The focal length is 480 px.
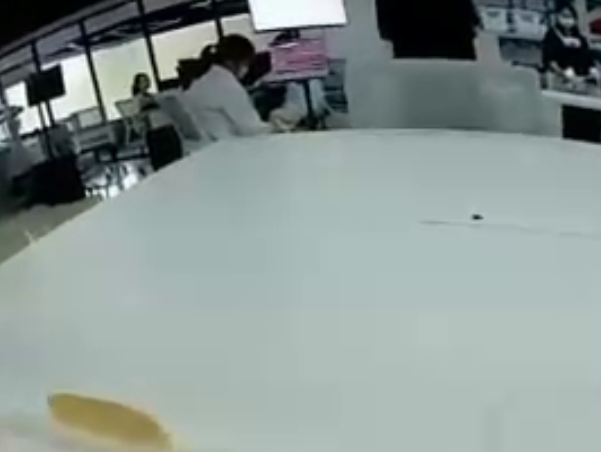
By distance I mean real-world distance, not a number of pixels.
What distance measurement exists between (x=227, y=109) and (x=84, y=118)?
3.385 meters

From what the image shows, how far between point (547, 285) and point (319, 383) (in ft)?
0.610

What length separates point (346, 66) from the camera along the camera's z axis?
1.021 meters

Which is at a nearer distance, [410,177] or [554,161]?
[410,177]

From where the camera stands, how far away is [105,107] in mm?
5011

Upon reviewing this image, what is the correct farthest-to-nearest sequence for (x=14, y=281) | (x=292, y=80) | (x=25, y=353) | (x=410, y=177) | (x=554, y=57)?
(x=554, y=57) → (x=292, y=80) → (x=410, y=177) → (x=14, y=281) → (x=25, y=353)

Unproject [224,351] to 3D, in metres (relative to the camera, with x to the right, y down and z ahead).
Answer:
(-0.041, 0.068, 0.250)

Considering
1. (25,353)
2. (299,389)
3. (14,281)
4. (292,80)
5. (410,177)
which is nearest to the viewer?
(299,389)

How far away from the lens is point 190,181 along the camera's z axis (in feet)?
2.304

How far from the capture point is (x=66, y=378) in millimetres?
235

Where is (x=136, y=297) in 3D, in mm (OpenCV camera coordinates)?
(-119, 51, 330)

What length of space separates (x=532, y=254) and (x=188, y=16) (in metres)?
5.494

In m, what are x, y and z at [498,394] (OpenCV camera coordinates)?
(0.095, 0.071, 0.199)

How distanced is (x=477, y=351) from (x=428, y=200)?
27.8cm

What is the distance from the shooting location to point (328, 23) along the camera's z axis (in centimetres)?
277.7

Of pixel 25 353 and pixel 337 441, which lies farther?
pixel 25 353

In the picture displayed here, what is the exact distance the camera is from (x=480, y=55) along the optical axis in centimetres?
247.3

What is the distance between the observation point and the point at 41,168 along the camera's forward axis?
4.229 meters

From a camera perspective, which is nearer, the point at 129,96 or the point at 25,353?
the point at 25,353

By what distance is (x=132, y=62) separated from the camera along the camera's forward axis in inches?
200.11

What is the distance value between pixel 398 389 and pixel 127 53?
5.655m

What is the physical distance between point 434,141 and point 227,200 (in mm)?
467

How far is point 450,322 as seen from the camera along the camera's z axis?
0.261 meters
